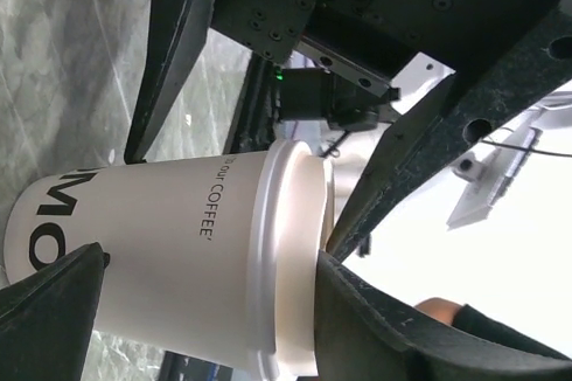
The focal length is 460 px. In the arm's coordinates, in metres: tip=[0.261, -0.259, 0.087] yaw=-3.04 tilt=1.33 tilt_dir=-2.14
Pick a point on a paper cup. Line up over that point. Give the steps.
Paper cup: pixel (211, 241)
Spot straight below the gripper: (32, 247)
Error right in the image ~ -0.010 m (as if seen from straight overhead; perspective puts the point's pixel right of the landing spot)
Error up in the image ~ 0.007 m
Image right, in the arm's axes = (cos(yaw), sin(yaw)) = (cos(-3.04), sin(-3.04)) = (-0.995, -0.101)
Image up, in the arm's axes = (-sin(yaw), cos(yaw)) = (0.101, -0.995)
Move = error right * image right + error up * image up = -0.010 * (-0.995, -0.101) + 0.007 * (0.101, -0.995) = (0.011, -0.006) m
Target = tip + move = (0.261, -0.259) + (0.011, -0.006) = (0.272, -0.265) m
Length of the move = sqrt(0.011**2 + (-0.006)**2) = 0.013 m
Lined up already (within 0.02 m)? 0.013 < 0.02, so yes
